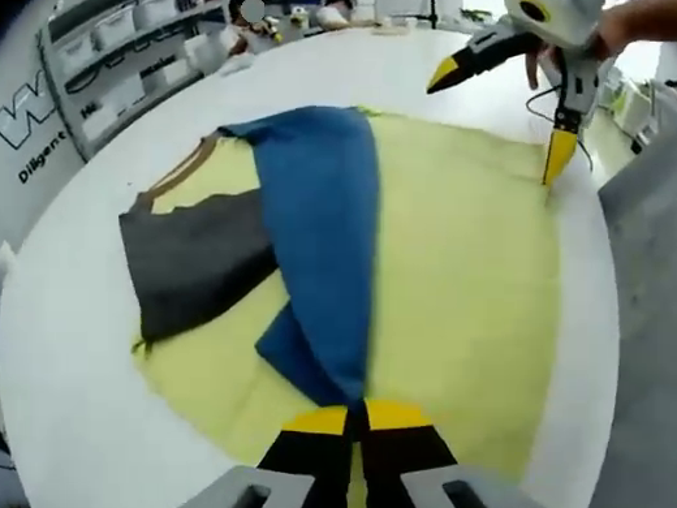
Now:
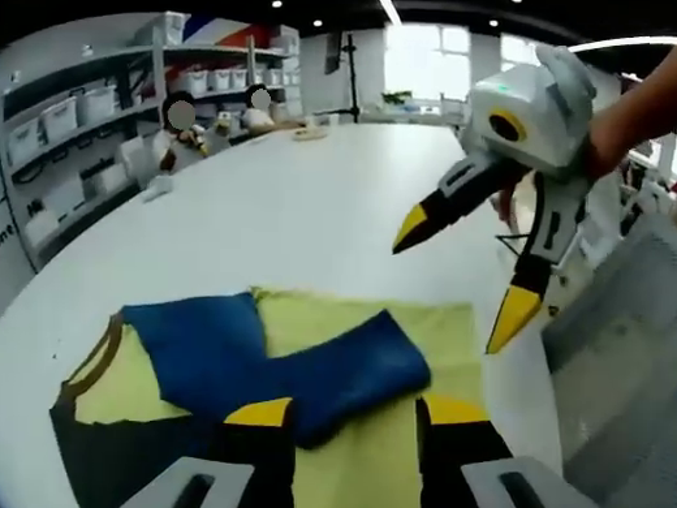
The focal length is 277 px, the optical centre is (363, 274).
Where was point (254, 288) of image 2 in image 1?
[355, 109]
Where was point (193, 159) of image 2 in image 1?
[267, 46]
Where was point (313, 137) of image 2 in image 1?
[392, 33]
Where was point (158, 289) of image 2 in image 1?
[253, 117]
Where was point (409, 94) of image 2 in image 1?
[489, 14]
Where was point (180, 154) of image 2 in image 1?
[253, 41]
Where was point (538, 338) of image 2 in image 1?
[594, 190]
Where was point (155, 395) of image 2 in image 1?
[252, 174]
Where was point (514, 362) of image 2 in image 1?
[575, 194]
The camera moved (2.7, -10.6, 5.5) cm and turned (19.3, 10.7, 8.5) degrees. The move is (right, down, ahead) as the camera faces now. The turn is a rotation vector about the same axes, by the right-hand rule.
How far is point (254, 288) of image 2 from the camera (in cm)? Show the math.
Same point in image 1: (355, 109)
Lens distortion: too large to triangulate
Depth by eye ≈ 29.5 cm
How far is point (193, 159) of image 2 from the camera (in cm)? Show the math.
Same point in image 1: (267, 46)
Lens distortion: too large to triangulate
Depth by eye ≈ 113.5 cm
